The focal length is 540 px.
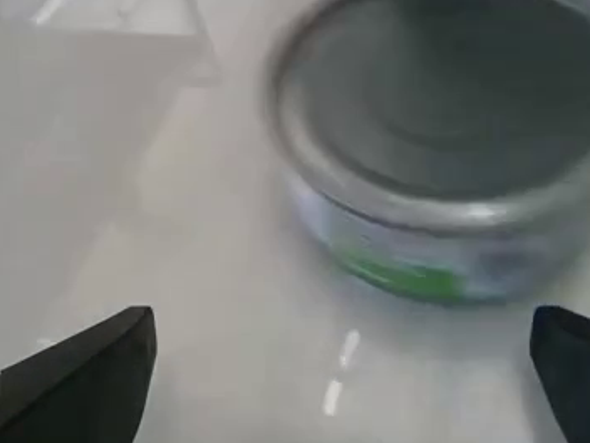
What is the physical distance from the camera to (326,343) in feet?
0.412

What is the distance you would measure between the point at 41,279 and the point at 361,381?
0.304 ft

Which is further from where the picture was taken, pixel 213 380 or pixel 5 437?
pixel 213 380

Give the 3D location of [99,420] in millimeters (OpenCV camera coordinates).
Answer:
(-30, 30, 82)

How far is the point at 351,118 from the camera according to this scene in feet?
0.382

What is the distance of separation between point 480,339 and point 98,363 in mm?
81

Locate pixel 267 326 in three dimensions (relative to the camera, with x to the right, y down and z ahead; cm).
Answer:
(-0.7, 2.5, 13.1)

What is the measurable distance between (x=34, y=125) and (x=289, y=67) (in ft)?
0.361

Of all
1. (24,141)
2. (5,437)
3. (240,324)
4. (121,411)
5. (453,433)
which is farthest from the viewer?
(24,141)

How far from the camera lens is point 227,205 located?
15.4 cm

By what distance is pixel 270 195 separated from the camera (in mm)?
153

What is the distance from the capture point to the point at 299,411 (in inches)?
4.63

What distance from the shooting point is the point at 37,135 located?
0.185m

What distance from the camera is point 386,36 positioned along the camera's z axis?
0.415 feet

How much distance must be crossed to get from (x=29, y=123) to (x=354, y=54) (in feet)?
0.408

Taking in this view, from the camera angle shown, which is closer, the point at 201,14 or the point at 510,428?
the point at 510,428

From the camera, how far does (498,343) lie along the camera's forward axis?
11.9 centimetres

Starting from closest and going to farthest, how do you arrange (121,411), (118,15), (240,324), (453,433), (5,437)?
(5,437)
(121,411)
(453,433)
(240,324)
(118,15)

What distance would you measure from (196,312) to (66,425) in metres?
0.064

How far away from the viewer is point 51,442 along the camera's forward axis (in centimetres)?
6.9

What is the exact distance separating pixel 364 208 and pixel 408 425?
47mm

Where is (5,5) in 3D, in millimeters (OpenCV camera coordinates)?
(-127, -95, 240)

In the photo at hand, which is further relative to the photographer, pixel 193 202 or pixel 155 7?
pixel 155 7
